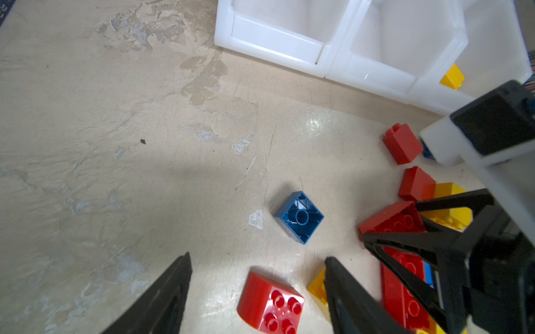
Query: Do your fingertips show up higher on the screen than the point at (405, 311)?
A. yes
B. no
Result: A. yes
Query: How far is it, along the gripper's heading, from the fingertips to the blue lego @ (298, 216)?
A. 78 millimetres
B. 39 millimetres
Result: A. 78 millimetres
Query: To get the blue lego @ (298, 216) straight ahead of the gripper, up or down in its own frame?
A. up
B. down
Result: B. down
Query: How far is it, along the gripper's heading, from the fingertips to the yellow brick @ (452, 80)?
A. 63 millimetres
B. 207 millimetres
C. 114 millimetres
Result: B. 207 millimetres
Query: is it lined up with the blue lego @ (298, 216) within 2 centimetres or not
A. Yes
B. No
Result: B. No
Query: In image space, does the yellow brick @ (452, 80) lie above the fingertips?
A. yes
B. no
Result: A. yes
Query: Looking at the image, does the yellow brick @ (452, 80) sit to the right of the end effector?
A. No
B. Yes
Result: B. Yes
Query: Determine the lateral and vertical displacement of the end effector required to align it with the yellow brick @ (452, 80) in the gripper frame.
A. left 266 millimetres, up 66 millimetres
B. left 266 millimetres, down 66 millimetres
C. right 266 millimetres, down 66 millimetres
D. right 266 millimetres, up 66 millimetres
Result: D. right 266 millimetres, up 66 millimetres
